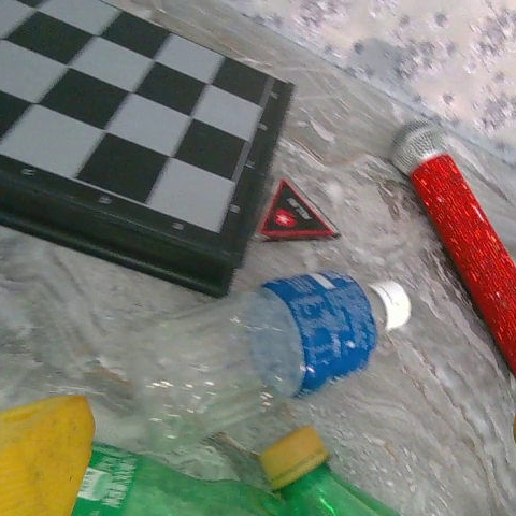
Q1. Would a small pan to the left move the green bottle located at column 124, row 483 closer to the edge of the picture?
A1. No.

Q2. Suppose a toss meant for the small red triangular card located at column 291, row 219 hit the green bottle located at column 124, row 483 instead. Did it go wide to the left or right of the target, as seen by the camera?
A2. Left.

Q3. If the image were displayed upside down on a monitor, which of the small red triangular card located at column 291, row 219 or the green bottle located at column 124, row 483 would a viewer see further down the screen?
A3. The small red triangular card.

